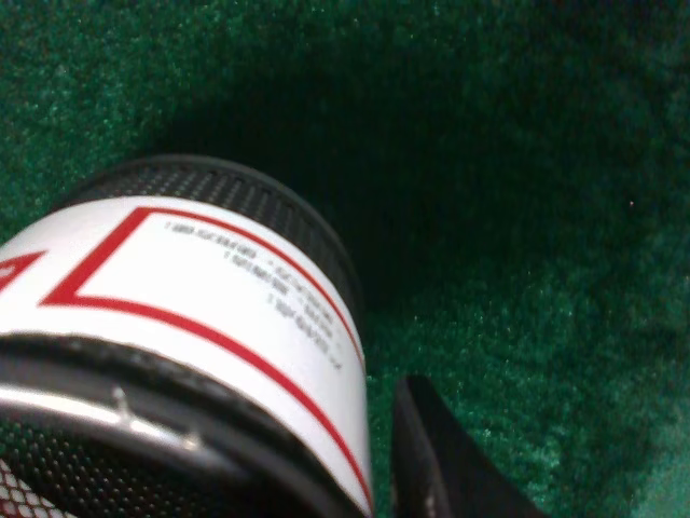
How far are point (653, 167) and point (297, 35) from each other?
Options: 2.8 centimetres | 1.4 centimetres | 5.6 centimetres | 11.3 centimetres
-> 11.3 centimetres
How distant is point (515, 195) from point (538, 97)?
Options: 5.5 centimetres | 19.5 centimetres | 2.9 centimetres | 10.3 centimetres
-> 2.9 centimetres
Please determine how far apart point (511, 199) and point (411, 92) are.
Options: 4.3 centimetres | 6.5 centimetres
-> 4.3 centimetres
